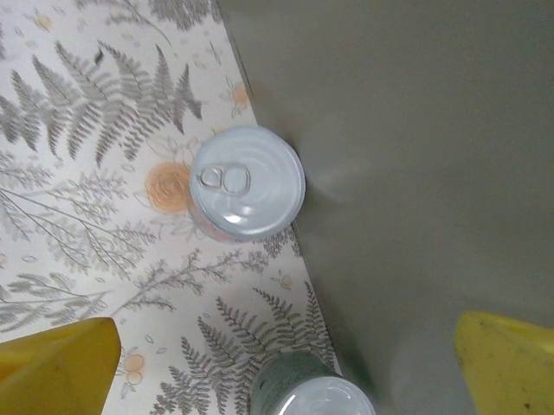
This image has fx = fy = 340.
Input: Find the distance between the surface at x=308, y=213 and the camera. Tell me briefly.
Output: That's 241 millimeters.
Input: Roughly how far is the surface at x=308, y=213 from the pink-labelled can at x=247, y=181 in the actual scene? Tell me briefly.
Output: Somewhere around 53 millimeters.
Input: Give me the range from the camera to the surface at x=186, y=378. Tell me briefly.
Output: The depth is 243 millimeters.
